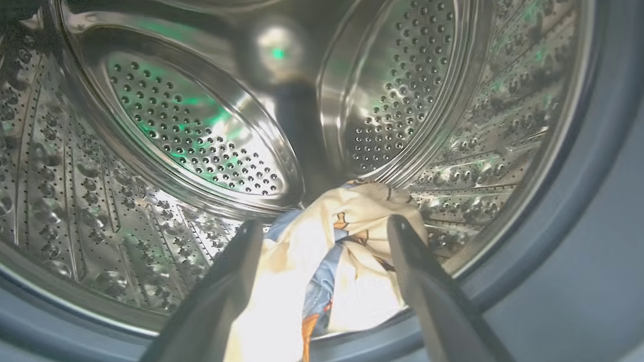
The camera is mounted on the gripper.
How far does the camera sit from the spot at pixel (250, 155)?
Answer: around 17.1 inches
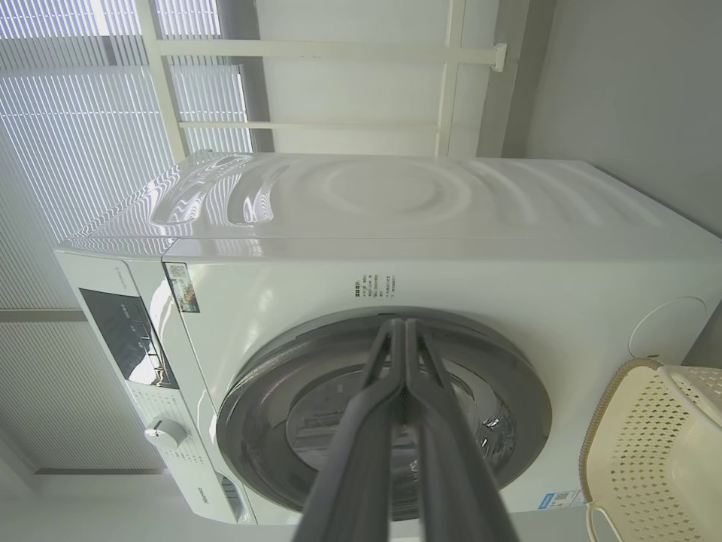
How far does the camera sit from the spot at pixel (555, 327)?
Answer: around 17.7 inches
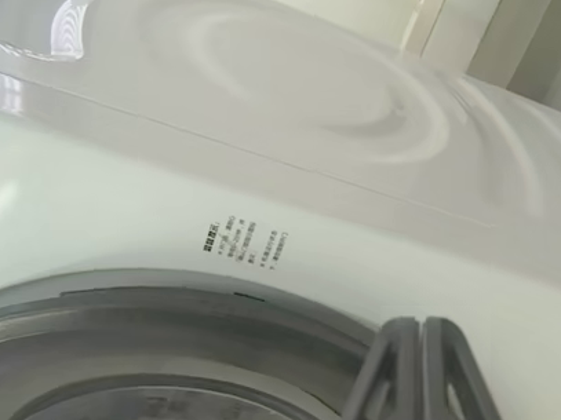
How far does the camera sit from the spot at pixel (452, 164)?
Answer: around 21.9 inches
